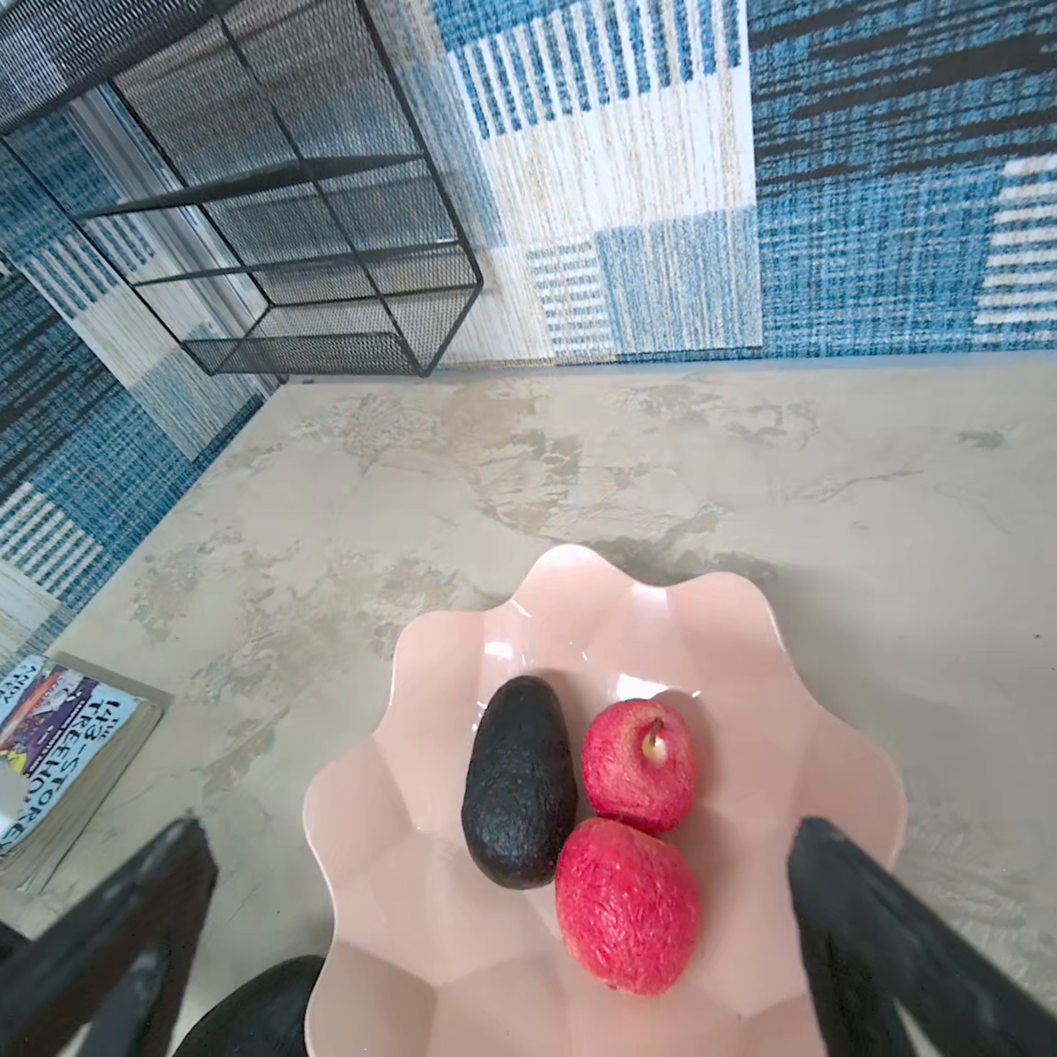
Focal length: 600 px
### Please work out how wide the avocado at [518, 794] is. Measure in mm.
about 52 mm

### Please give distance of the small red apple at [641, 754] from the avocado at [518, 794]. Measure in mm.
about 58 mm

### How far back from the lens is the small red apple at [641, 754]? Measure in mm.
about 261 mm

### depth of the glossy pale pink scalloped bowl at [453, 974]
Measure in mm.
about 264 mm

